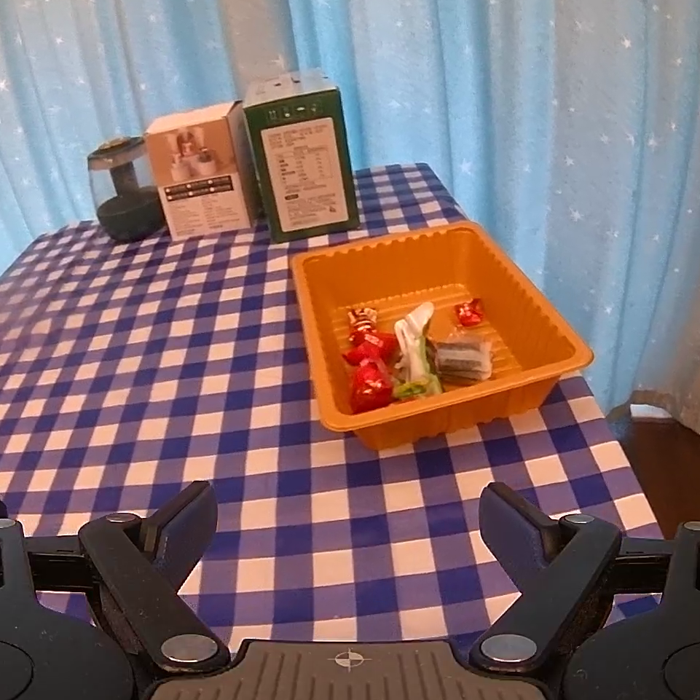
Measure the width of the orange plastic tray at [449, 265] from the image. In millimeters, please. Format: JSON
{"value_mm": 212}
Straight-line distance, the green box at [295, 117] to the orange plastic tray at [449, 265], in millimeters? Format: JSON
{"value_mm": 272}
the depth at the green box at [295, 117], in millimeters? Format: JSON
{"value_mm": 640}
